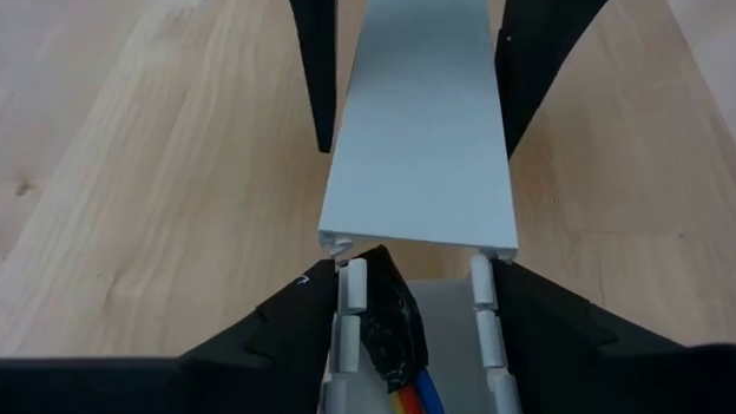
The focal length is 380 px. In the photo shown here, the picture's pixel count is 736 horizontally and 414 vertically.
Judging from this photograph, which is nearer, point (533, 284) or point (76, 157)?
point (533, 284)

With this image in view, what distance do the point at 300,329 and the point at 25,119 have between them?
0.198 metres

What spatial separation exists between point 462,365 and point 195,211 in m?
0.118

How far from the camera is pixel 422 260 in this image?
145 millimetres

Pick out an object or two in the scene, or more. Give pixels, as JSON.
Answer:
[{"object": "cables", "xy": [405, 391]}]

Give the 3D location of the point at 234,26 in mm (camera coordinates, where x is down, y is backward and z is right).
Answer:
(-100, -213, -74)

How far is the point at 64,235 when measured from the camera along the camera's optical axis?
0.496 feet

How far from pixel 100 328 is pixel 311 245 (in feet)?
0.258

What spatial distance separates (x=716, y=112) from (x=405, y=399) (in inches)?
7.91

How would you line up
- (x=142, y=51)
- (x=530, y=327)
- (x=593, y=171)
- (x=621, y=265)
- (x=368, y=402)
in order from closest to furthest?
(x=530, y=327) → (x=368, y=402) → (x=621, y=265) → (x=593, y=171) → (x=142, y=51)

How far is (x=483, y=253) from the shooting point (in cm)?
8.2

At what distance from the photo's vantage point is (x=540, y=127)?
7.00 inches

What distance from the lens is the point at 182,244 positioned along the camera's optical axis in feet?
0.489

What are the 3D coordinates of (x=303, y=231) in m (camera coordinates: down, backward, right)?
(0.010, -0.152, -0.025)

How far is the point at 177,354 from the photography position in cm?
12.8

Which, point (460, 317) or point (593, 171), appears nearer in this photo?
point (460, 317)

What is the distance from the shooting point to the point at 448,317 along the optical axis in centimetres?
13.3

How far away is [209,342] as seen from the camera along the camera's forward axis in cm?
6.2
